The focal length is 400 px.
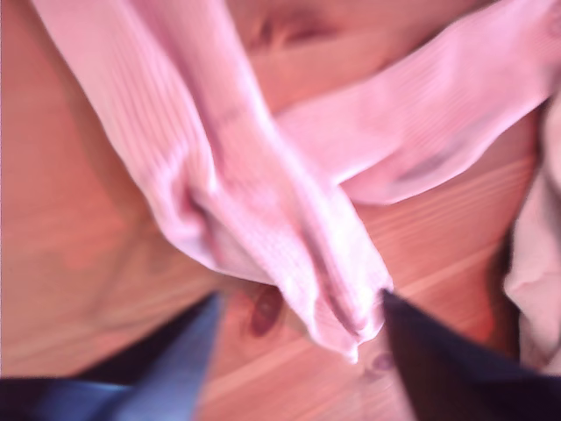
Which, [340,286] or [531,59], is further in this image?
[531,59]

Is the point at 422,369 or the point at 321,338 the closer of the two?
the point at 422,369

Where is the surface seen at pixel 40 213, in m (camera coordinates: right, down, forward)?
(-0.076, -0.001, 0.124)

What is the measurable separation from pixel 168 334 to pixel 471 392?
0.228 ft

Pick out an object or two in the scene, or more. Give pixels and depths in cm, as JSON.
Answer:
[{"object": "pale fabric", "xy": [539, 254], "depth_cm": 21.6}]

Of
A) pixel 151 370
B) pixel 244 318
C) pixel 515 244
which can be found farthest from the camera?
pixel 515 244

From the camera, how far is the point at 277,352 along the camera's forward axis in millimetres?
172

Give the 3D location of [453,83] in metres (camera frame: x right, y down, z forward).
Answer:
(0.074, -0.058, 0.176)

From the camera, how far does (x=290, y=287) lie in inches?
5.24

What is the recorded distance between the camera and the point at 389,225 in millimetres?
185

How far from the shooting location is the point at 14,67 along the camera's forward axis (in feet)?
0.374

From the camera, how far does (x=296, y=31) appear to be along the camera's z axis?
0.482 ft

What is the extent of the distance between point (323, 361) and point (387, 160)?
0.096 metres

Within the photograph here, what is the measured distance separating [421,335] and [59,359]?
0.386 feet

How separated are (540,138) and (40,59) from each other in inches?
9.16

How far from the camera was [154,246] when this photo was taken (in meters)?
0.141

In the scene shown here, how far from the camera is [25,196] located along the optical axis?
12.1 centimetres

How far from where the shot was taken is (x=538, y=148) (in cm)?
21.8
